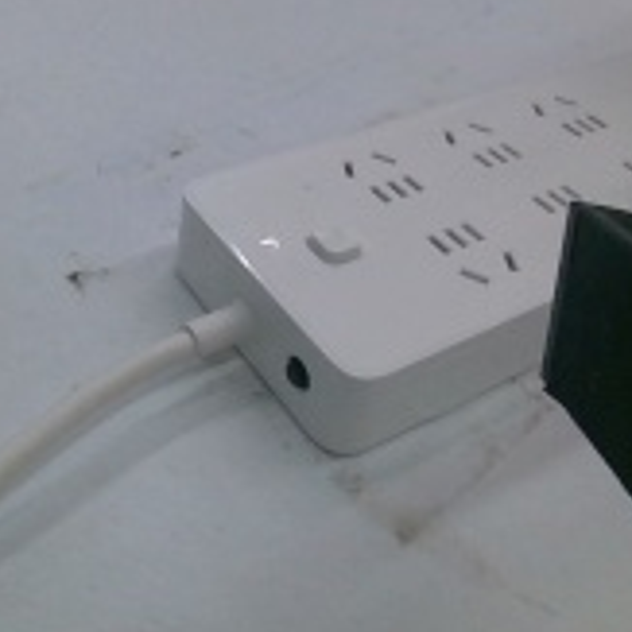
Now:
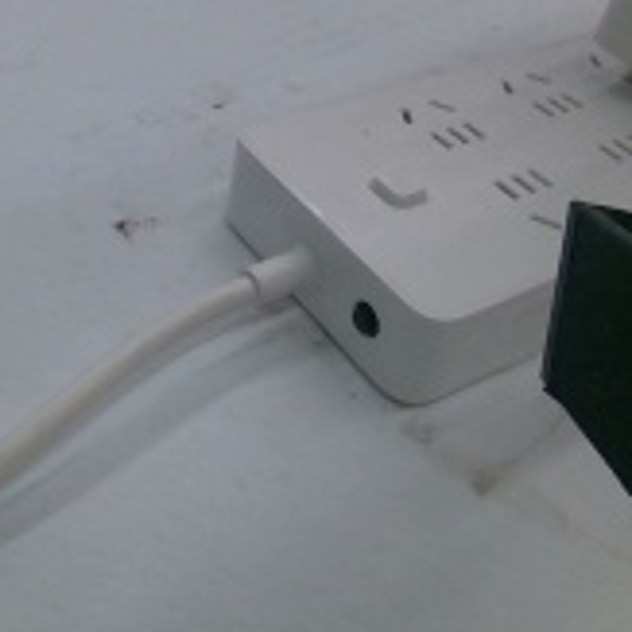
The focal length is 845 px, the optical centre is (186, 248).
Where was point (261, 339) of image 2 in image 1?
[202, 390]
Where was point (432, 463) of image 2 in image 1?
[359, 512]
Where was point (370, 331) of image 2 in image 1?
[302, 385]
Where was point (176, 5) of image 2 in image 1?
[141, 50]
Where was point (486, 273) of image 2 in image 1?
[412, 329]
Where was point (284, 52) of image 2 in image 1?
[244, 97]
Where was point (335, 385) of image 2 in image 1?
[271, 436]
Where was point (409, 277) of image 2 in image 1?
[336, 334]
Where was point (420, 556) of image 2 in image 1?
[342, 605]
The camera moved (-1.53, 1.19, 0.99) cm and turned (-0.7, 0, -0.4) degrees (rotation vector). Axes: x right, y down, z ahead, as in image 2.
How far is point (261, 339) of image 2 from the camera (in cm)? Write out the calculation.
In image 1: (202, 390)
Lens distortion: small
Without the rotation = (202, 390) rotated by (0.7, 0, 0.4) degrees = (201, 380)
Parallax in x = 201 - 261 = -60 px
Pixels from centre = 201 - 186 = 15 px
Depth = (focal length * move right - pixels from centre * move ahead) / parallax = (845 * (-1.53) - 15 * 0.99) / (-60) = (-1292.85 - 14.85) / (-60) = -1307.7 / (-60) = 21.8 cm
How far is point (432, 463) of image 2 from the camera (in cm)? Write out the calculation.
In image 1: (359, 512)
Lens distortion: small
Without the rotation = (359, 512) rotated by (0.7, 0, 0.4) degrees = (357, 502)
Parallax in x = 357 - 432 = -75 px
Pixels from centre = 357 - 186 = 171 px
Depth = (focal length * move right - pixels from centre * move ahead) / parallax = (845 * (-1.53) - 171 * 0.99) / (-75) = (-1292.85 - 169.29) / (-75) = -1462.14 / (-75) = 19.5 cm
